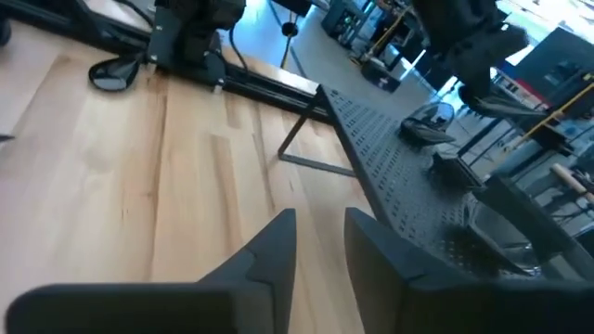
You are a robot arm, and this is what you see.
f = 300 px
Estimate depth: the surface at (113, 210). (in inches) 11.4 inches
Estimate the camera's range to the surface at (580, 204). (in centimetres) 214.2 centimetres
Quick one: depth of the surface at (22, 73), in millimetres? 344 millimetres
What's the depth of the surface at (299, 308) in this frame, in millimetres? 319 millimetres
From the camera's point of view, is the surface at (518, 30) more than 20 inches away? no
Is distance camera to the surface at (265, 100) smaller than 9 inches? no
